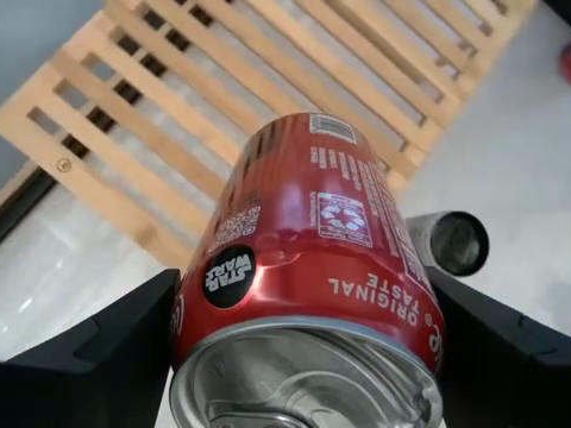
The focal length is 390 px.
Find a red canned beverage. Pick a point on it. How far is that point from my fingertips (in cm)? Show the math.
Where the fingertips would meet: pixel (283, 285), depth ≈ 11.0 cm
Red canned beverage: pixel (321, 238), depth ≈ 7.3 cm
Ahead = object depth - fingertip depth = 7.3 - 11.0 = -3.7 cm
Right of the fingertips ≈ 0.4 cm
Down from the fingertips ≈ -1.5 cm
Distance = sqrt(ahead^2 + right^2 + down^2) = sqrt((-3.7)^2 + 0.4^2 + (-1.5)^2) = 4.0 cm
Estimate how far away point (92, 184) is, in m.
0.253
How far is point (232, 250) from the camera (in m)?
0.077
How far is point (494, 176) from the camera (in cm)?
50.4
